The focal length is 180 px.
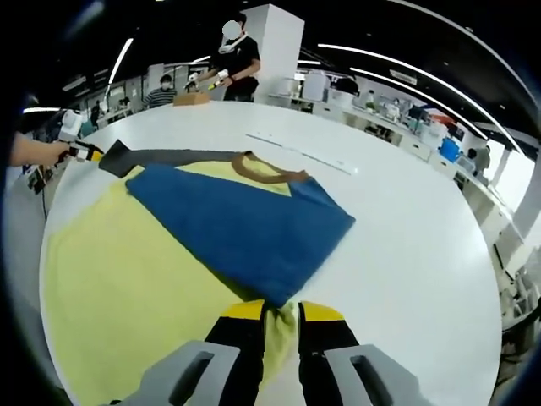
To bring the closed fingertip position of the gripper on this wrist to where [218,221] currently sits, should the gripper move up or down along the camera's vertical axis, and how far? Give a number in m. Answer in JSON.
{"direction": "up", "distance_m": 0.052}

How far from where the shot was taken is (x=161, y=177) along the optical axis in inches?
9.24

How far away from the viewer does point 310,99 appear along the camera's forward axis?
1946 mm

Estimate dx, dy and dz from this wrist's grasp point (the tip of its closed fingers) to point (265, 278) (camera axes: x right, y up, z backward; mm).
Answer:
(-23, 6, -13)

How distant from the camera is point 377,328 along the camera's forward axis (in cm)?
11.8

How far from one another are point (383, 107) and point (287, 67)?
351.9 centimetres

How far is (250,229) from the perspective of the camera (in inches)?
7.15

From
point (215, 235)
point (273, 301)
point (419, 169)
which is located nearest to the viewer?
point (273, 301)

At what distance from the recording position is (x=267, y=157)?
0.33 meters

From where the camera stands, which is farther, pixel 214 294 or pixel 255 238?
pixel 255 238

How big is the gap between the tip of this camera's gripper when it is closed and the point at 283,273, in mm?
22

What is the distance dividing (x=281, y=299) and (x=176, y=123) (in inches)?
27.93

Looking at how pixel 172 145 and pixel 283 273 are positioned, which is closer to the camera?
pixel 283 273

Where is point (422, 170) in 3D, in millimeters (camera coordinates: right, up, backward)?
(539, 182, -501)

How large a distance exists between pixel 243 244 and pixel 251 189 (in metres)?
0.09

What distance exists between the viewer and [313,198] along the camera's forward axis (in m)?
0.23

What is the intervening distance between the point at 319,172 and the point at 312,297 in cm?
23.3

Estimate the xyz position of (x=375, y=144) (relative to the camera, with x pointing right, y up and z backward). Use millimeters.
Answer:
(385, 297, -599)

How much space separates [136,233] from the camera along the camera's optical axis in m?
0.16

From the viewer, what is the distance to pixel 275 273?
145 millimetres

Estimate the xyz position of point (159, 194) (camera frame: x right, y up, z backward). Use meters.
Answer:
(-0.167, 0.034, -0.207)

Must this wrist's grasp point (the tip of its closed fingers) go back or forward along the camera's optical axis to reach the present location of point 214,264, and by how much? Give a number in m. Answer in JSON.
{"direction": "forward", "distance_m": 0.020}

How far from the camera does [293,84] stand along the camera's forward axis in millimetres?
1983

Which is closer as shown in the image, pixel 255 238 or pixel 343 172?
pixel 255 238

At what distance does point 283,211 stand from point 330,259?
3.01 inches

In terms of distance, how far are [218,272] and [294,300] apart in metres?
0.07

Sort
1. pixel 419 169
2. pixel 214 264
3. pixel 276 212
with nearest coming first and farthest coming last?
pixel 214 264, pixel 276 212, pixel 419 169
